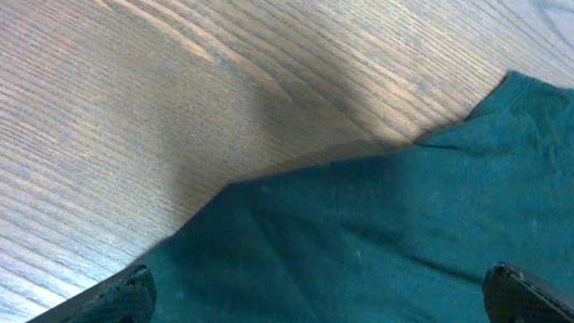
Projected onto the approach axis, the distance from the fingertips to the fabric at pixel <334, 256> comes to 11.8 centimeters.
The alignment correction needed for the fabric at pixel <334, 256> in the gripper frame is 1.0 centimeters right and 9.6 centimeters down.
